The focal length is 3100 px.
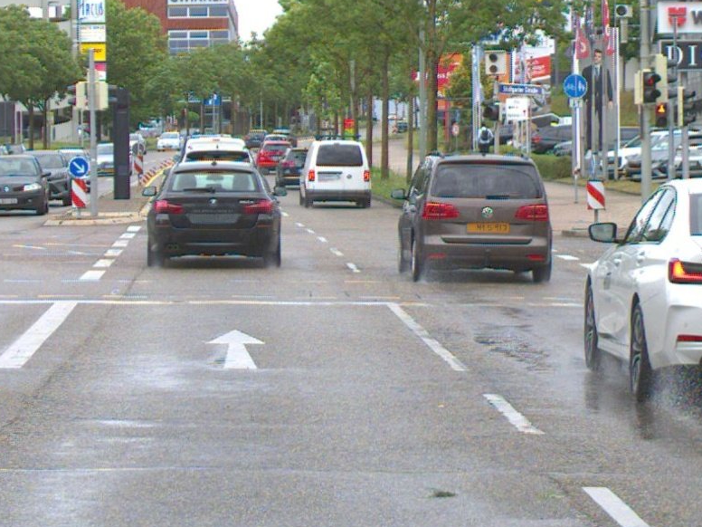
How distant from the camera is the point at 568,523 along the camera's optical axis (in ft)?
43.3

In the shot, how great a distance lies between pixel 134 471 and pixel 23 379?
21.3ft

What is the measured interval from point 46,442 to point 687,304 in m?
4.40

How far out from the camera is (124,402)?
776 inches

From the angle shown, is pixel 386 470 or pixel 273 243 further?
pixel 273 243

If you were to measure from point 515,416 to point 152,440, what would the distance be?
109 inches

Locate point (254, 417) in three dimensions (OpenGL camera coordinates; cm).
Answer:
(-57, -91, -1842)

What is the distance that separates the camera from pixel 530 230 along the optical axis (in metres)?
37.8

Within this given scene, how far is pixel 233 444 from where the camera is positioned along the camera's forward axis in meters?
16.7

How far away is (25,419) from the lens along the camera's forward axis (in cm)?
1834

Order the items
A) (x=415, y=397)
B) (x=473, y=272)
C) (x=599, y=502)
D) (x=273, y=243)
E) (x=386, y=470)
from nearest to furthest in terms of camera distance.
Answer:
(x=599, y=502) → (x=386, y=470) → (x=415, y=397) → (x=473, y=272) → (x=273, y=243)

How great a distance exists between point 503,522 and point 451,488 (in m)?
1.28

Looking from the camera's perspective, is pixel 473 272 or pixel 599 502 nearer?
pixel 599 502

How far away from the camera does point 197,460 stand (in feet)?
51.8

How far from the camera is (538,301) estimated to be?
3355 centimetres

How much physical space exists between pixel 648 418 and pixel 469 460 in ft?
9.10

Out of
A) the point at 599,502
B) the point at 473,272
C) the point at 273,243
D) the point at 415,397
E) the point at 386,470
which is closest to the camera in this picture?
the point at 599,502

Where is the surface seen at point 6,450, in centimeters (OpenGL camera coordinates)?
(-181, -98, -1631)

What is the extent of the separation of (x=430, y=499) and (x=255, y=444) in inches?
105

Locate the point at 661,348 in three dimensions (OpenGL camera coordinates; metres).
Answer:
(2.01, -0.54, -20.13)

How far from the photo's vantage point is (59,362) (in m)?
23.7

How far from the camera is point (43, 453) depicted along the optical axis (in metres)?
16.3
